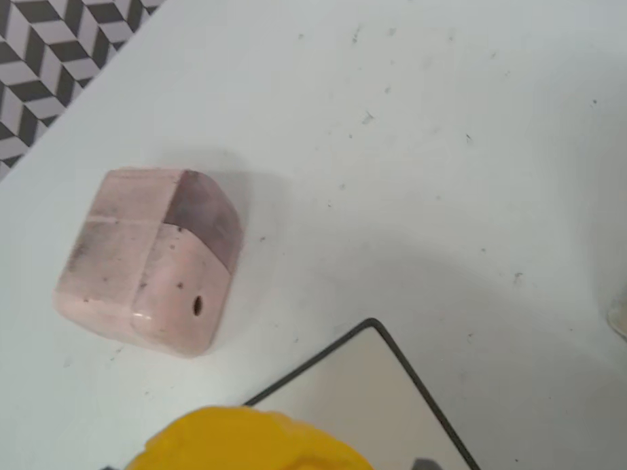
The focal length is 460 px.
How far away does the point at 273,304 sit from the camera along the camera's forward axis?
0.227 meters

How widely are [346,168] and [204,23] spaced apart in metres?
0.190

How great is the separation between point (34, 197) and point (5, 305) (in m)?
0.080

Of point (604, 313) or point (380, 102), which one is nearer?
point (604, 313)

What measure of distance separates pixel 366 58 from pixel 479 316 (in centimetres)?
16.5

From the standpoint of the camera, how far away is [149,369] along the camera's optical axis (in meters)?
0.224

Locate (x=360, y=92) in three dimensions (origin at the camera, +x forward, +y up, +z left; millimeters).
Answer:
(281, 80, -26)

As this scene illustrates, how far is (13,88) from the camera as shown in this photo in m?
0.372

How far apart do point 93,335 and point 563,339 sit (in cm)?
22.4

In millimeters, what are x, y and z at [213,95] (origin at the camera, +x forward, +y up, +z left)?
(311, 91, 70)

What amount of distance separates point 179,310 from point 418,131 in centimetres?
15.6

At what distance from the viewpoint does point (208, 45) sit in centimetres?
34.0

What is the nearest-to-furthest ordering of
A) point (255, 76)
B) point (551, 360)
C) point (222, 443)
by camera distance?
point (222, 443), point (551, 360), point (255, 76)

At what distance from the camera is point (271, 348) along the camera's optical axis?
217 mm

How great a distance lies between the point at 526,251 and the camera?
0.216 m

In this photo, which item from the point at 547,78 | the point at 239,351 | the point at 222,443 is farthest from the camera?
the point at 547,78

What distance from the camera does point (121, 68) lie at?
35.4 cm

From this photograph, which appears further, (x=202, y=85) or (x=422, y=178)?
(x=202, y=85)

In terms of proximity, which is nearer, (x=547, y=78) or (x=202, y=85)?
(x=547, y=78)

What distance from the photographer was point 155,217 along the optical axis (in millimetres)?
195

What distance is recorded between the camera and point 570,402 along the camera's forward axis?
0.607 feet

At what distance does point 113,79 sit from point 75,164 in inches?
3.17

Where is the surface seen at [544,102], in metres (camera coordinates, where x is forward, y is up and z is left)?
(0.250, 0.062, -0.112)
